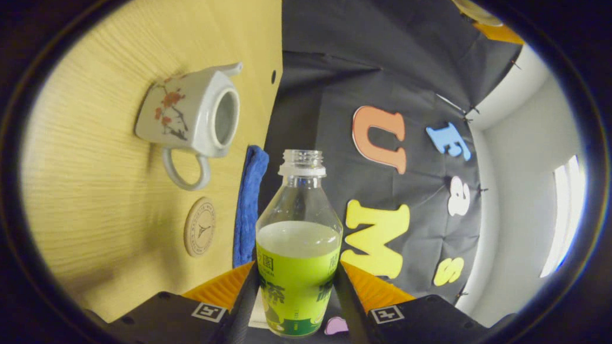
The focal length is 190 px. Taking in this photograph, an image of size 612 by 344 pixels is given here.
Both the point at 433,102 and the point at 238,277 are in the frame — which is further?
the point at 433,102

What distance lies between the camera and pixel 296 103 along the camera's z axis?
2.604 feet

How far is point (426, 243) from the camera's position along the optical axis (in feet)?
2.32

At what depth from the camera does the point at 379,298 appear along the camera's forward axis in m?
0.07

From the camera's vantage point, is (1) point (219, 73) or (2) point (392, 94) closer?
(1) point (219, 73)

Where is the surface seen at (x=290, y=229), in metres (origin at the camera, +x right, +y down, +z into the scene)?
(-0.009, 0.038, 0.106)

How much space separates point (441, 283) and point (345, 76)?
1393mm

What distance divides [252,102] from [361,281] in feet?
1.64

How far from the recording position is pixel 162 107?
9.0 cm

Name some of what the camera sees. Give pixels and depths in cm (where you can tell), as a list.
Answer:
- round cork coaster [199,226]
- lid [472,8]
- white flowered teapot [187,111]: 9.1 cm
- green-labelled water bottle [299,241]

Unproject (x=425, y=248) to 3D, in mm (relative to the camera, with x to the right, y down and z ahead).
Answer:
(577, 403, 698)

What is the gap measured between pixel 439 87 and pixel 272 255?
1.50 m

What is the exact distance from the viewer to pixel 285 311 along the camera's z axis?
10.3 centimetres

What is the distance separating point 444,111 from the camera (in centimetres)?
106.3

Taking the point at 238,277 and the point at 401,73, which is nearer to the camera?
the point at 238,277

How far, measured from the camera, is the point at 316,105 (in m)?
0.81

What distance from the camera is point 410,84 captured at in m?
0.99

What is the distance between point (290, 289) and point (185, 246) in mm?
182
